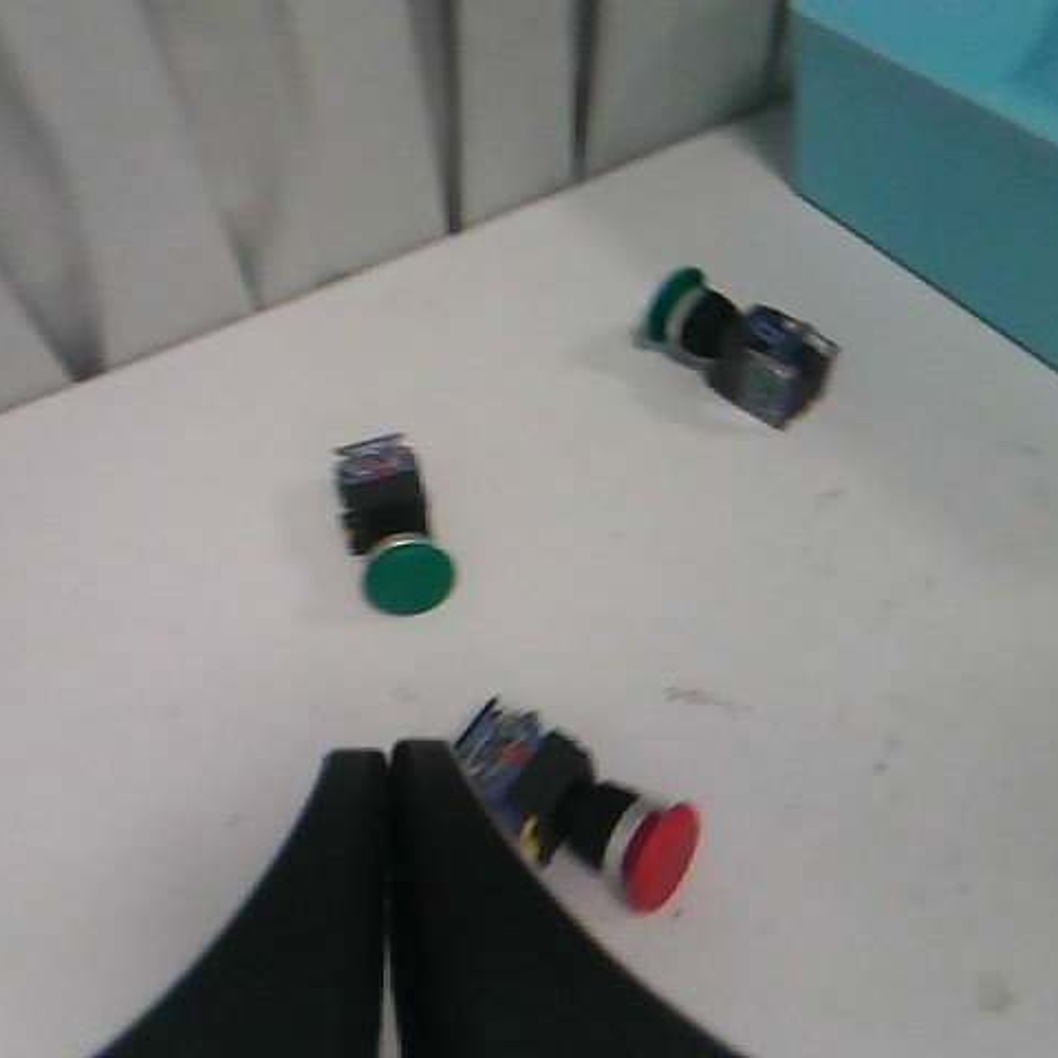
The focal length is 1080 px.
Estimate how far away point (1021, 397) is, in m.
0.465
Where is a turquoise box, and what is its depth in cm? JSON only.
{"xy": [955, 120], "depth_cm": 46.0}
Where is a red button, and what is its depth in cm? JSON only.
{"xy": [662, 847], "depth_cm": 30.6}
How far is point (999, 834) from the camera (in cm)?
35.2
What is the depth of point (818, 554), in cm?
43.4
